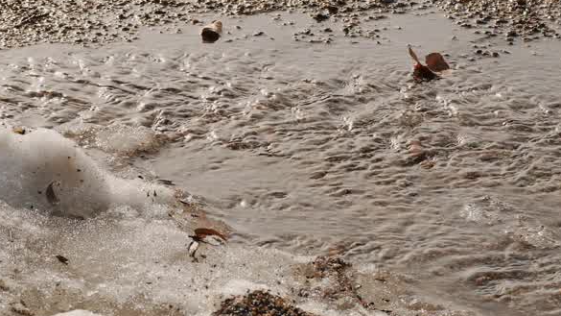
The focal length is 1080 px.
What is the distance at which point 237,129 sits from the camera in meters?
3.05

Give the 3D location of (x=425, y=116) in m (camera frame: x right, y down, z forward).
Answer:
(0.42, -0.12, 3.13)

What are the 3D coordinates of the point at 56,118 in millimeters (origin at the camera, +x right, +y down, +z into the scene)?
(-637, -112, 3034)

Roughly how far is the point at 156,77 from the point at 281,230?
85 cm

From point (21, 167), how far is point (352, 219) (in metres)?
0.83

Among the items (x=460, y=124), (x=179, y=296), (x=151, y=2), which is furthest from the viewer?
(x=151, y=2)

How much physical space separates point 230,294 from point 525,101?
129cm

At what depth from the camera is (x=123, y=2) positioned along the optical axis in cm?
371

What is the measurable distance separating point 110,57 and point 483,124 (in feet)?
3.82

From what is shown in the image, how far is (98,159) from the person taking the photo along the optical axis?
9.34 ft

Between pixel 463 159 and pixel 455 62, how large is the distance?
1.89 ft

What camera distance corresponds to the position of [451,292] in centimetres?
244

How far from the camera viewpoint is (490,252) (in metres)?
2.57

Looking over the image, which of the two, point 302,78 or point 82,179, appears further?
point 302,78

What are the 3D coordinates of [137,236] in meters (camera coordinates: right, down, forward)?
(-0.34, 0.19, 2.55)

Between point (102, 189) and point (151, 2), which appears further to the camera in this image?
point (151, 2)

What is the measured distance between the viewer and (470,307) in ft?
7.84

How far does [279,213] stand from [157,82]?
2.48 feet

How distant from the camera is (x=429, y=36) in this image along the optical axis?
11.7ft

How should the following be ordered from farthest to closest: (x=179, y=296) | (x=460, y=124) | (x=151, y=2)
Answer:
(x=151, y=2), (x=460, y=124), (x=179, y=296)

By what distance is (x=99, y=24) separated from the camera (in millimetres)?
3565

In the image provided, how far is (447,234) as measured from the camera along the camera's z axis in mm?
2635

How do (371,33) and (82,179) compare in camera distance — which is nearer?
(82,179)
